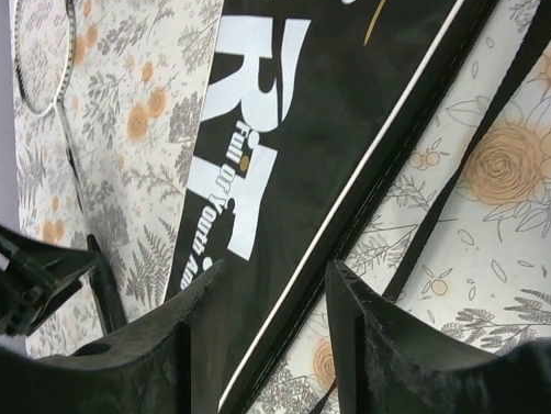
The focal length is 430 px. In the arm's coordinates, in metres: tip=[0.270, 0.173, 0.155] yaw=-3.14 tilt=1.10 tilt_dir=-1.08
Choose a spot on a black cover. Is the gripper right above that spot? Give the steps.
Black cover: pixel (312, 70)
Where the gripper would land: (440, 256)
Offset right in the picture ≈ -0.077 m
Offset up in the picture ≈ 0.125 m
Picture right, in the arm's axes = (cos(yaw), sin(yaw)) = (cos(-3.14), sin(-3.14)) = (-1.000, -0.002)
Picture up, in the arm's axes = (-sin(yaw), cos(yaw)) = (0.002, -1.000)
Move = offset right × picture right + offset up × picture up = -0.077 × (-1.000, -0.002) + 0.125 × (0.002, -1.000) = (0.077, -0.125) m
Target = tip + move = (0.270, 0.173) + (0.077, -0.125) = (0.347, 0.048) m
Distance to move = √(0.077² + (-0.125)²) = 0.147 m
Lined up (within 0.02 m)? 0.147 ≥ 0.02, so no
